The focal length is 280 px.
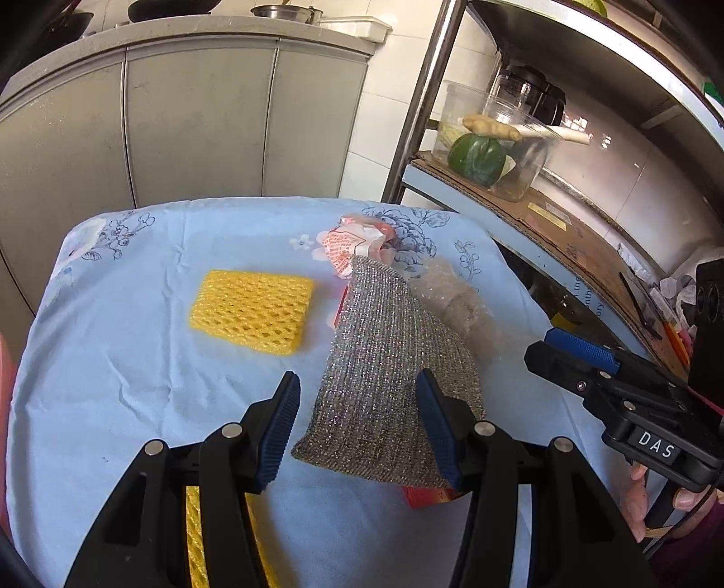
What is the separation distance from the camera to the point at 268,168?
761mm

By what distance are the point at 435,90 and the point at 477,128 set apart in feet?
0.33

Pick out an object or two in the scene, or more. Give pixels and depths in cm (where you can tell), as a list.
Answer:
- blue floral tablecloth (136, 326): 15.6 cm
- yellow foam net (254, 312)
- red scrap (426, 495): 11.6 cm
- silver glittery pouch (385, 367): 13.0 cm

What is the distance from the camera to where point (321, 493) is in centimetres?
12.4

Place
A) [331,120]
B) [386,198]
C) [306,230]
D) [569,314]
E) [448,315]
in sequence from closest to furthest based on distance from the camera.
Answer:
[448,315]
[306,230]
[386,198]
[569,314]
[331,120]

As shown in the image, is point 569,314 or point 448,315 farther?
point 569,314

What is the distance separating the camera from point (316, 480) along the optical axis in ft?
0.42

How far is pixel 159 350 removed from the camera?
152 mm

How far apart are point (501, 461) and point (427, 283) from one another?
163 mm

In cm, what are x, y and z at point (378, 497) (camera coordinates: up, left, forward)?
(-10.6, -1.0, 12.8)

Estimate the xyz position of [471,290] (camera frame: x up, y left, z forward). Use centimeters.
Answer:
(1.2, -8.7, 20.6)

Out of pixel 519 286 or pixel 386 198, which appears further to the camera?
pixel 386 198

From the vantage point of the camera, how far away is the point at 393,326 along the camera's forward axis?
0.486 ft

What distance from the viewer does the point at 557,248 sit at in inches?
13.42

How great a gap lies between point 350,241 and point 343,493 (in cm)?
17.2

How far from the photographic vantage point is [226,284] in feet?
0.59

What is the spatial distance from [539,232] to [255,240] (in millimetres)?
392

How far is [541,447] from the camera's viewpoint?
6.9 centimetres
